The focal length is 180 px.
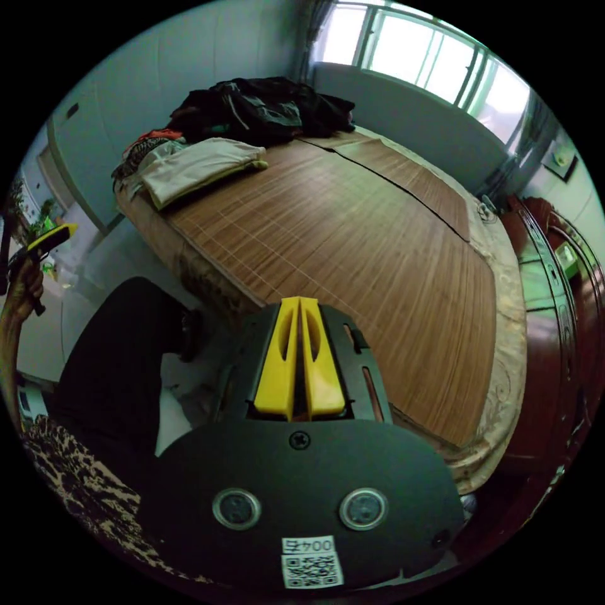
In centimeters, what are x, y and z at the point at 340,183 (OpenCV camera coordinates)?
(12.8, -43.1, 51.8)

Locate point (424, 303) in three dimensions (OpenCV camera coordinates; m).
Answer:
(0.299, -0.010, 0.375)

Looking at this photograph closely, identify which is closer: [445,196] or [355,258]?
[355,258]

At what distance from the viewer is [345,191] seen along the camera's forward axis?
1.643ft

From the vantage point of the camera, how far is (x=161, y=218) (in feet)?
1.216

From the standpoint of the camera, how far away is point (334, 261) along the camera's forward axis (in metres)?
0.378

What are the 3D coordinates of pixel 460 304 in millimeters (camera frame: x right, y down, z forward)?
(477, -8, 406)

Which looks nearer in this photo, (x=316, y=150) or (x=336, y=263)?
(x=336, y=263)

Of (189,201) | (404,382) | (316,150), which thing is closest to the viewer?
(404,382)

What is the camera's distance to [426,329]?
35.0 cm

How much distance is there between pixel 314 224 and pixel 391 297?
10.18 inches

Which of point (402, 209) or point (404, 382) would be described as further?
point (402, 209)

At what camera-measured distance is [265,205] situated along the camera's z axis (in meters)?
0.424

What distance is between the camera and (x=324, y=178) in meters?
0.520

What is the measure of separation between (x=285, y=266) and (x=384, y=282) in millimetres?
225

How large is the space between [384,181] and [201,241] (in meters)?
0.727

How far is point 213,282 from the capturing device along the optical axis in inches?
13.60

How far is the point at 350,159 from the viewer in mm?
617

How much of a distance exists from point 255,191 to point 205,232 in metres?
0.204

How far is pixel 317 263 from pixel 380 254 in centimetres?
17.3

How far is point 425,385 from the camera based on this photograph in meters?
0.303

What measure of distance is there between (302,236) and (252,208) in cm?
16.6

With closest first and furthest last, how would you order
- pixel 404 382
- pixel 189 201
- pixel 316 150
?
pixel 404 382
pixel 189 201
pixel 316 150
